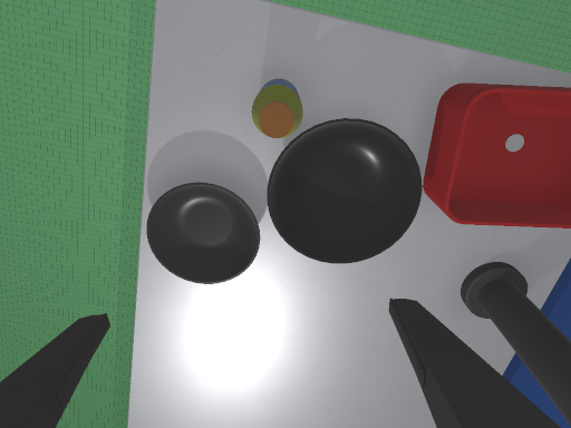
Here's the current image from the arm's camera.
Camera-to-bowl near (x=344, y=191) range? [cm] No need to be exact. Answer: Approx. 51cm.
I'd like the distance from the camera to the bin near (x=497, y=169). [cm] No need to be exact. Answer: Approx. 50cm.
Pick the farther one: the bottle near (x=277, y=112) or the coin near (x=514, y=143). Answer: The coin.
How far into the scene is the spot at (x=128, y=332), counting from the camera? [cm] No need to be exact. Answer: Approx. 176cm.
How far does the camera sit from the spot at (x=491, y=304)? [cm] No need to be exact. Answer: Approx. 52cm.
